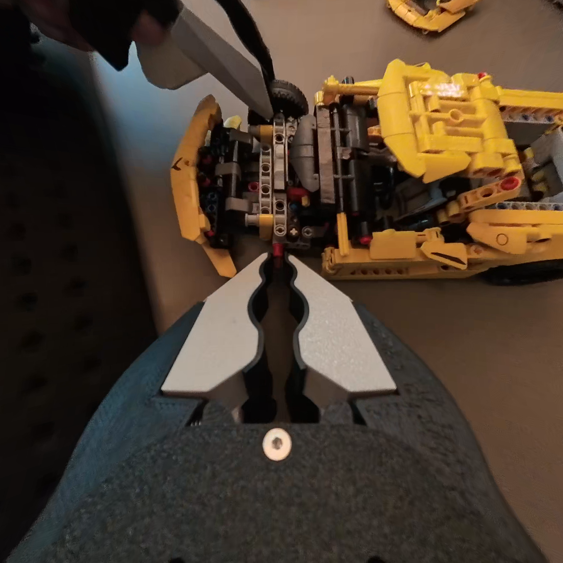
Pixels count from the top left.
If I'm looking through this camera, how far away is the red pin at pixel (278, 249), in cm? Answer: About 14.0cm.
Find how much deeper the surface at (149, 162) is than the surface at (427, 422) in this image. Answer in cm. Answer: By about 11.8cm.
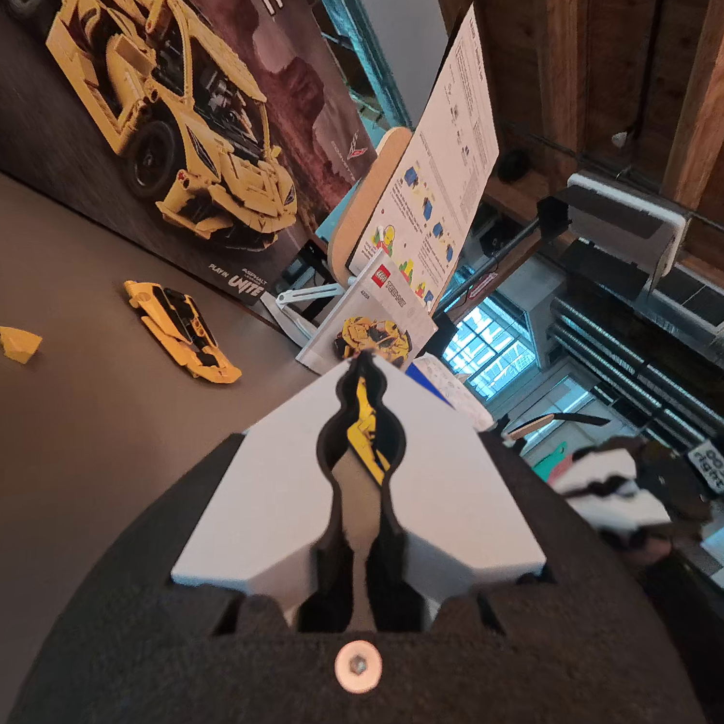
If I'm looking through this camera, how far away is the large box at pixel (144, 97), in cm? Answer: About 32.6cm.
Find how much deeper the upright printed sheet at pixel (445, 167) is than the small yellow chip at pixel (20, 343) in this image. Answer in cm. Answer: By about 50.9cm.
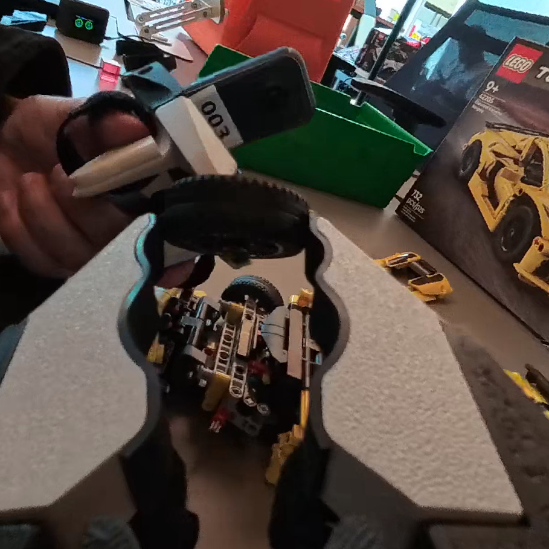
If I'm looking through this camera, how far away is the surface at (462, 52), in cm? Answer: About 141.2cm.
